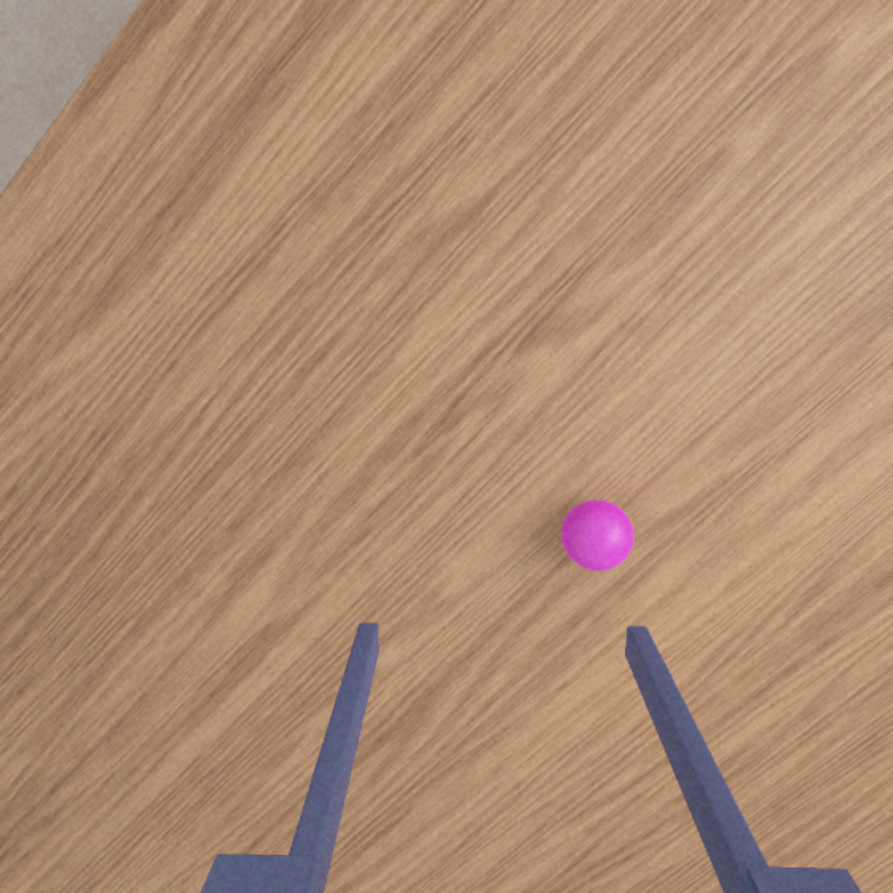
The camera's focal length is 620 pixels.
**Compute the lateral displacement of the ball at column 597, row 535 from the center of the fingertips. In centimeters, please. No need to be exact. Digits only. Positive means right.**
+4

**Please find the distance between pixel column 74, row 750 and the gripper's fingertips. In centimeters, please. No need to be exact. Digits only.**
26

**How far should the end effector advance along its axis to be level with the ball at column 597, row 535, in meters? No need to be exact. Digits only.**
0.08

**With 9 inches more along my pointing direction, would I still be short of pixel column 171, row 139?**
No.

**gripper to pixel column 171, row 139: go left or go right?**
left

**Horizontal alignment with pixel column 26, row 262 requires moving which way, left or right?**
left

